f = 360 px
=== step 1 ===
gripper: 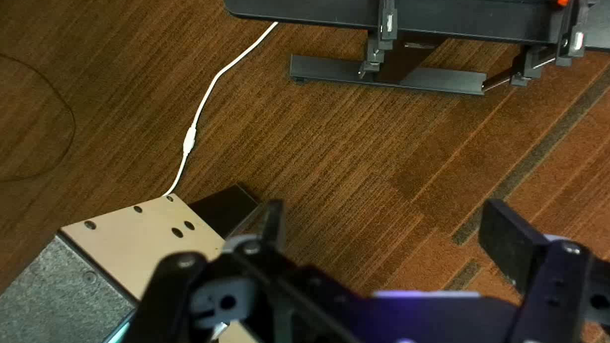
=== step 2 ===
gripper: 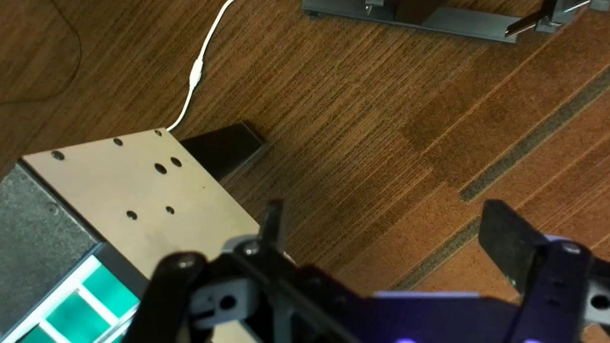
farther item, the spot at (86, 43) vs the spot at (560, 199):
the spot at (86, 43)
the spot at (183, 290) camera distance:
96 mm
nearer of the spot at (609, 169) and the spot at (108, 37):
the spot at (609, 169)
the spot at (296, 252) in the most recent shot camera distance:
1243 mm
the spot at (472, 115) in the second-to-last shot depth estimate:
1101 mm
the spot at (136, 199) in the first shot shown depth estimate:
1254 mm
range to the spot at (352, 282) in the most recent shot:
1231 mm
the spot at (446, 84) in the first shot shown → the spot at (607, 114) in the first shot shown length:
498 mm
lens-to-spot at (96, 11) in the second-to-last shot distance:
1235 mm
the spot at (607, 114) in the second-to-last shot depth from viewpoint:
1069 mm
